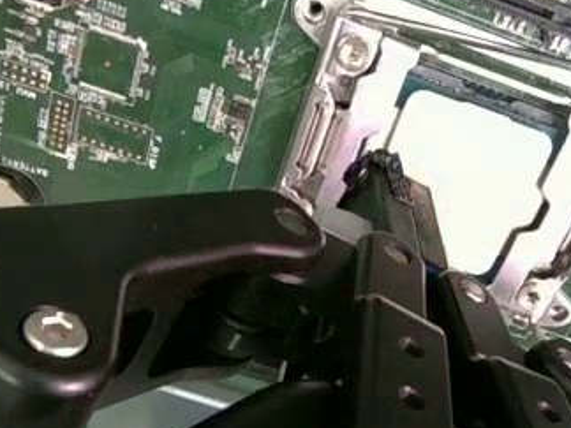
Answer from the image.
Looking at pixel column 252, row 129 and pixel column 221, row 326, what sits nearer the lens is pixel column 221, row 326.
Seen from the camera, pixel column 300, row 37 lies at a depth of 7.0 in.
Pixel column 228, row 92 lies at roughly 7.3 in from the camera.
Pixel column 11, row 344 is at a depth of 2.8 in.
Going straight from pixel column 228, row 92 to pixel column 11, row 344 covers 4.9 in.
Measured from the camera, pixel column 534, row 39 is 6.6 in away.
Pixel column 2, row 46 is at a depth of 7.4 in.
